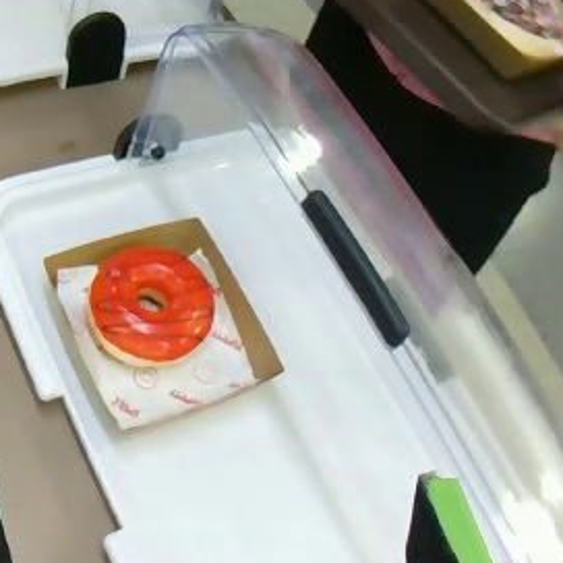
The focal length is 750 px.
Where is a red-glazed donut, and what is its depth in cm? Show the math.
Position in the image: (152, 301)
Endpoints: (90, 306), (214, 306)
Size in pixels = 214 - 90 = 124 px
Real size ~ 8.8 cm
Depth = focal length * real size / size in pixels = 750 * 8.8 / 124 = 53.2 cm
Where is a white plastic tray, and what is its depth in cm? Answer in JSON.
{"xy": [261, 508], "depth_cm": 49.5}
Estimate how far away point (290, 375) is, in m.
0.55
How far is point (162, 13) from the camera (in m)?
0.74
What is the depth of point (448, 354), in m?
0.38
